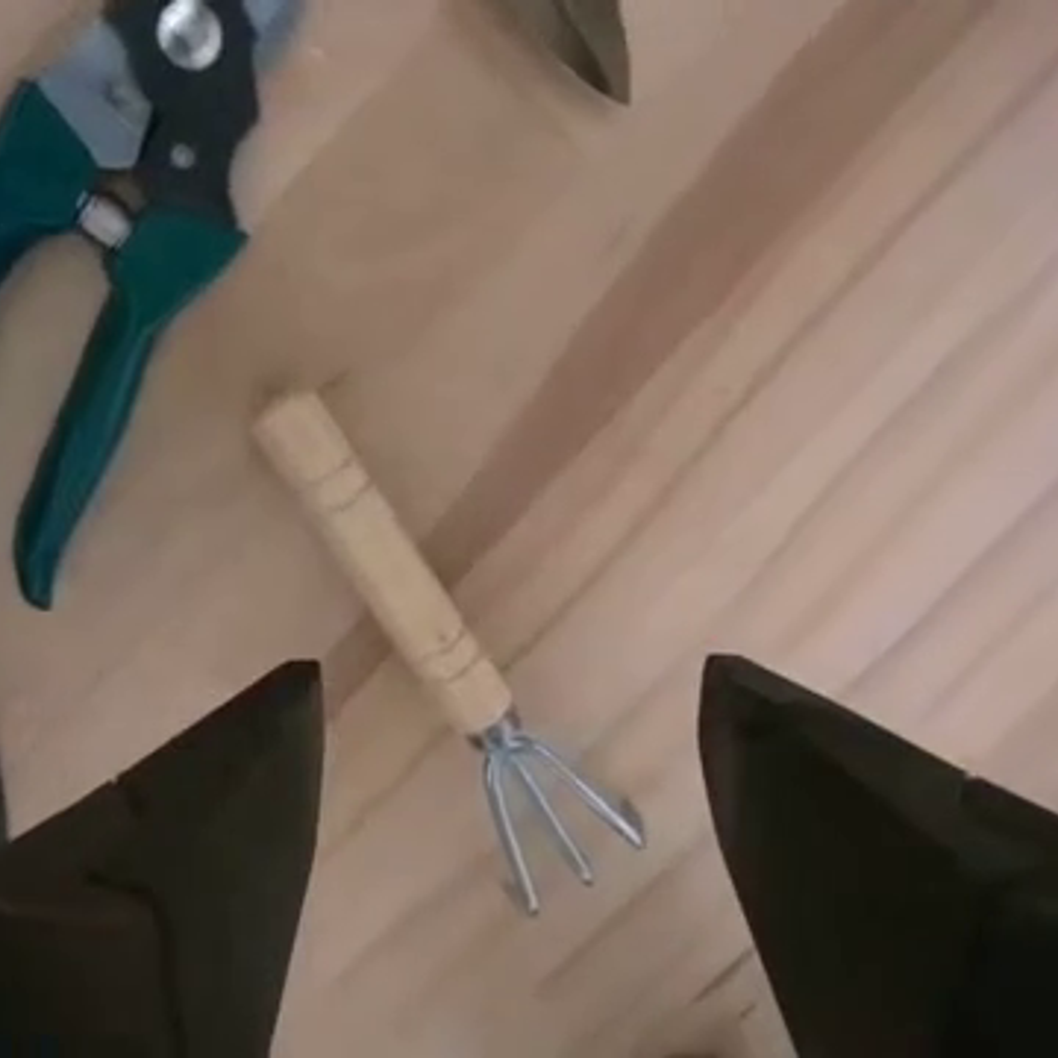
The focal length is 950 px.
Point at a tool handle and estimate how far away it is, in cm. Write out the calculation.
Location: (177, 251)
Edge pixels: (14, 551), (194, 214)
Size in the image = √((194 − 14)² + (551 − 214)²) = 382 px
True size ≈ 8.1 cm
Distance = focal length × true size ÷ size in the image = 950 × 8.1 ÷ 382 = 20.1 cm
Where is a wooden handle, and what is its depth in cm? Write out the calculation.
Location: (301, 439)
Edge pixels: (277, 401), (491, 725)
Size in the image = √((491 − 277)² + (725 − 401)²) = 388 px
True size ≈ 9.4 cm
Distance = focal length × true size ÷ size in the image = 950 × 9.4 ÷ 388 = 23.0 cm
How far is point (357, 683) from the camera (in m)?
0.247
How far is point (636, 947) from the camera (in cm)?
29.8
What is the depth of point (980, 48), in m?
0.226
